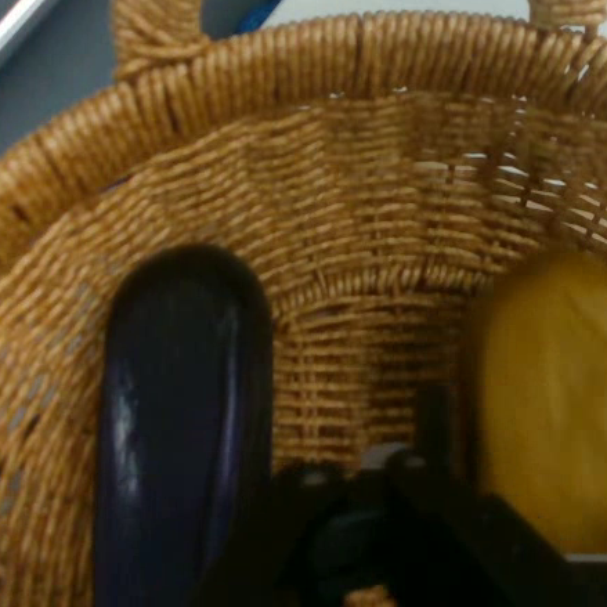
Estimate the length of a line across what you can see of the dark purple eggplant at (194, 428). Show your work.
Physical size ≈ 4.0 cm
Edge pixels: (100, 423), (270, 432)
Apparent size = √((270 − 100)² + (432 − 423)²) = 170 px
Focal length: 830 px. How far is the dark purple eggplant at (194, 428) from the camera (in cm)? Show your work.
Depth = focal length × physical size ÷ apparent size = 830 × 4.0 ÷ 170 = 19.5 cm
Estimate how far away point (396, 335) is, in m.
0.25
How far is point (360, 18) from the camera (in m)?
0.20
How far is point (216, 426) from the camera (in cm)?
20.1
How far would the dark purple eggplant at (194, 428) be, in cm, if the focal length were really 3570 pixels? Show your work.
Depth = focal length × physical size ÷ apparent size = 3570 × 4.0 ÷ 170 = 84.0 cm
